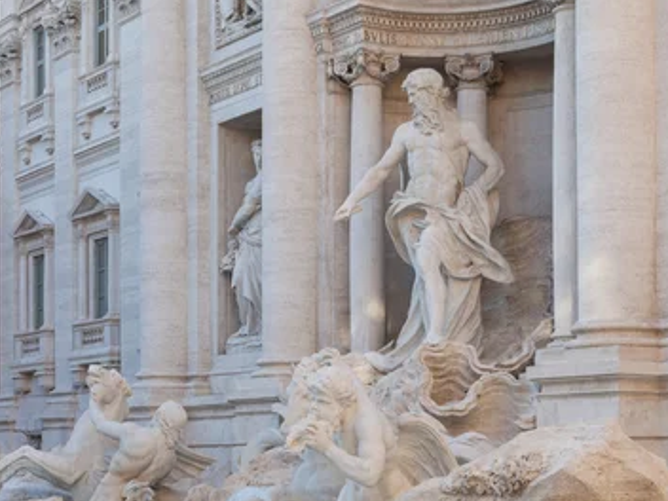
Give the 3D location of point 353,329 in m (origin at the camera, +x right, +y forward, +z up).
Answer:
(0.24, 22.41, -0.95)

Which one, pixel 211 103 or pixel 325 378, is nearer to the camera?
pixel 325 378

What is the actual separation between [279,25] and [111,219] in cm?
798

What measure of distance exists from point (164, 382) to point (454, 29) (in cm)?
682

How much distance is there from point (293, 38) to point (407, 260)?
3.44 meters

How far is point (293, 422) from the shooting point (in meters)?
16.1

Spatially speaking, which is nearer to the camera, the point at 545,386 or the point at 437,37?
the point at 545,386

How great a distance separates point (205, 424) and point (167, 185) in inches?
139

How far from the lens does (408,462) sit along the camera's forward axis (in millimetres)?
14869

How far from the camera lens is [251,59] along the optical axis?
24.9 meters

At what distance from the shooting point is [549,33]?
2172cm

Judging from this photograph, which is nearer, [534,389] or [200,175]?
[534,389]

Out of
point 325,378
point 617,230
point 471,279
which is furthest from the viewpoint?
point 471,279

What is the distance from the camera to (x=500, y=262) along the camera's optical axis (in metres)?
20.8

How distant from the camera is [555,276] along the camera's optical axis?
18955mm

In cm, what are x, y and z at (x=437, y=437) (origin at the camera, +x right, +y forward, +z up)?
(82, 1472, -148)

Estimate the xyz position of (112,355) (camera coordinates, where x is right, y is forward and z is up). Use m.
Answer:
(-3.51, 29.74, -1.67)

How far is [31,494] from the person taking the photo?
23.4 m

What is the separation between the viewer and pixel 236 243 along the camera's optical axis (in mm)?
25474

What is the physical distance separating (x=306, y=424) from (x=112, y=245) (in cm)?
1642

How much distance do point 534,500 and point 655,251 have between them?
6682 mm

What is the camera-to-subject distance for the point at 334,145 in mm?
23289

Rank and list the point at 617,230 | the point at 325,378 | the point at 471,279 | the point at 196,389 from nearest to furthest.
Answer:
the point at 325,378
the point at 617,230
the point at 471,279
the point at 196,389
